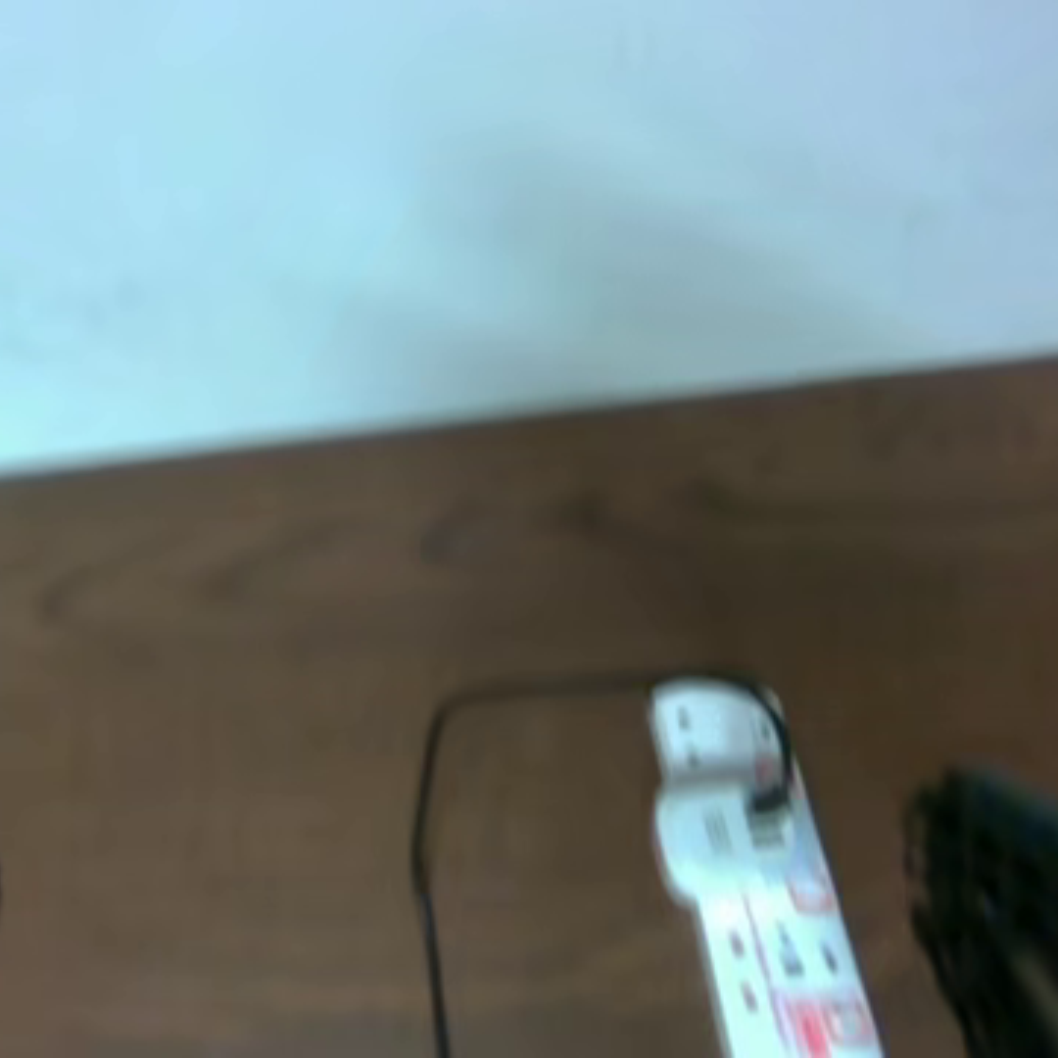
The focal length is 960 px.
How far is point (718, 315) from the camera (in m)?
0.564
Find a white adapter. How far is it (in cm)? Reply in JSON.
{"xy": [745, 856], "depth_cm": 42.0}
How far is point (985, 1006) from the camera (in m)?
0.072
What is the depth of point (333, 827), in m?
0.503
